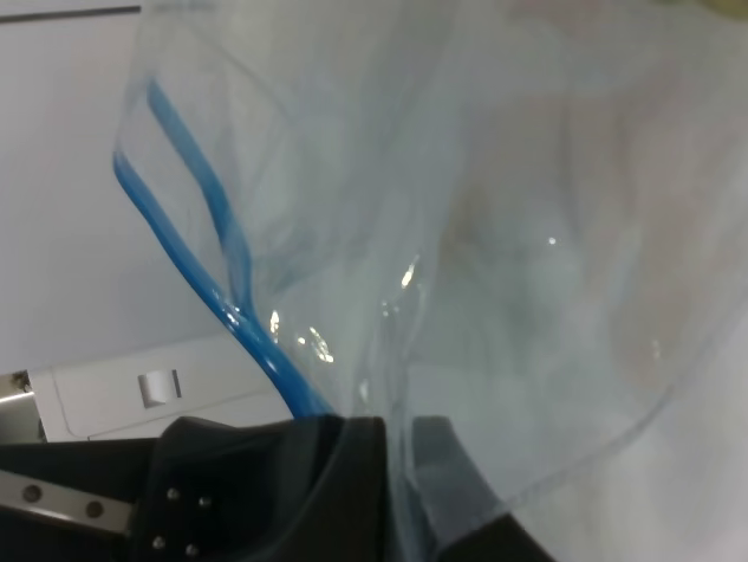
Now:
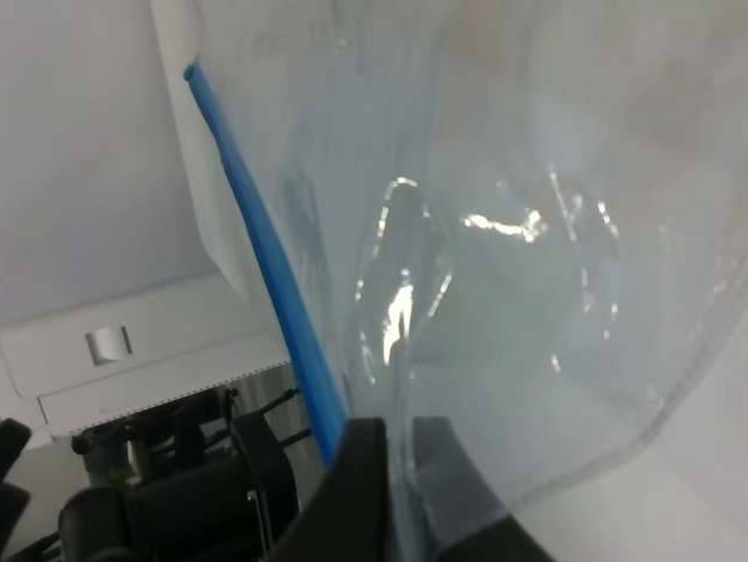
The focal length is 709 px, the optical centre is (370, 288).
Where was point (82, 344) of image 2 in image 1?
[134, 386]
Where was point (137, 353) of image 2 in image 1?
[185, 397]
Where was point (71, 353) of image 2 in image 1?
[123, 394]
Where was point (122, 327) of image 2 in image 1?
[173, 370]
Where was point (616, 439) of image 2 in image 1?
[678, 516]
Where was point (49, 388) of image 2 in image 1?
[99, 429]
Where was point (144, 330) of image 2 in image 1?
[194, 375]
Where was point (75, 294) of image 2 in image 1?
[133, 338]
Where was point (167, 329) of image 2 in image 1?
[215, 374]
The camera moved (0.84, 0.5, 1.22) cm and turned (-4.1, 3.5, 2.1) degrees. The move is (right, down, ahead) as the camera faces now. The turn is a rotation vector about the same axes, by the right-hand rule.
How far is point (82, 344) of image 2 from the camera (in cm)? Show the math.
Same point in image 1: (134, 386)
Lens distortion: small
With the camera's turn undone = (134, 386) rotated by (4.1, -3.5, -2.1) degrees = (90, 346)
Shift in x = 90 − 82 = 8 px, too small to triangulate
Depth ≈ 151.7 cm
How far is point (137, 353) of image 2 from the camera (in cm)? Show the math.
Same point in image 1: (185, 397)
Lens distortion: small
With the camera's turn undone = (185, 397) rotated by (4.1, -3.5, -2.1) degrees = (143, 355)
Shift in x = 143 − 137 = 6 px, too small to triangulate
Depth ≈ 156.8 cm
